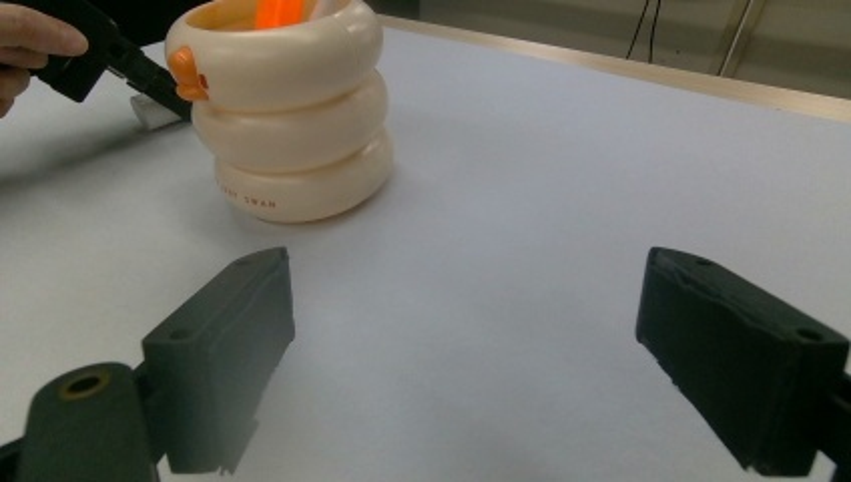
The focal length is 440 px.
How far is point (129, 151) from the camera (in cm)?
30.6
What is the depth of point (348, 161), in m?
0.22
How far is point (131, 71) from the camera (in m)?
0.27
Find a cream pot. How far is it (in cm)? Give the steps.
Location: (286, 121)
Opposite edges: (192, 117), (386, 100)
Size in the image = sqrt((386 - 192)^2 + (117 - 100)^2) = 195 px
Real size: about 9.4 cm
Depth = focal length * real size / size in the image = 440 * 9.4 / 195 = 21.2 cm
